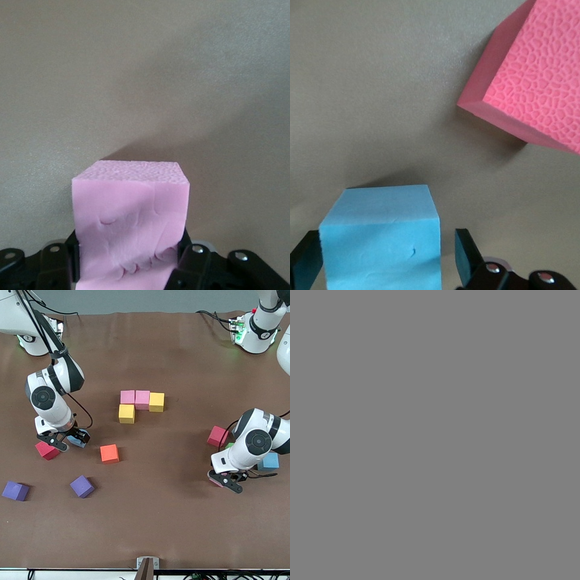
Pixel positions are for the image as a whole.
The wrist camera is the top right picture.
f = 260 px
Q: How far from the tips of my gripper is the red cube at <543, 69> in m? Answer in JSON.
A: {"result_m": 0.128}
Q: How far from the tips of my gripper is the blue cube at <380, 242> in m? Answer in JSON.
A: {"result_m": 0.035}
